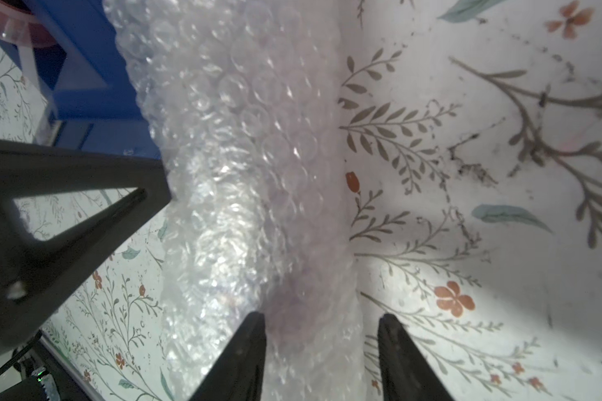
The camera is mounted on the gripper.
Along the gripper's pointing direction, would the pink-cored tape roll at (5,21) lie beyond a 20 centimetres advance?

No

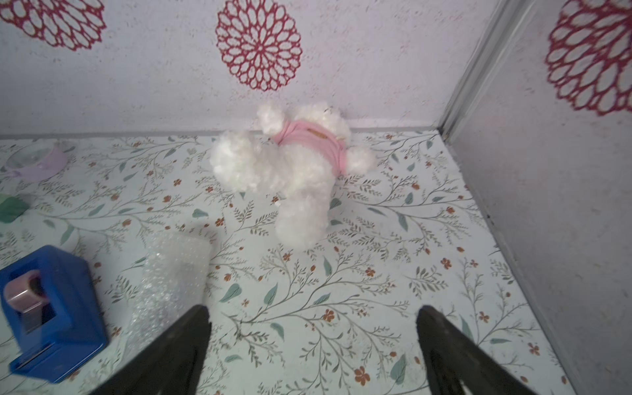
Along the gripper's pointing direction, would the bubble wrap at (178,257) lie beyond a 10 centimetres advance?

Yes

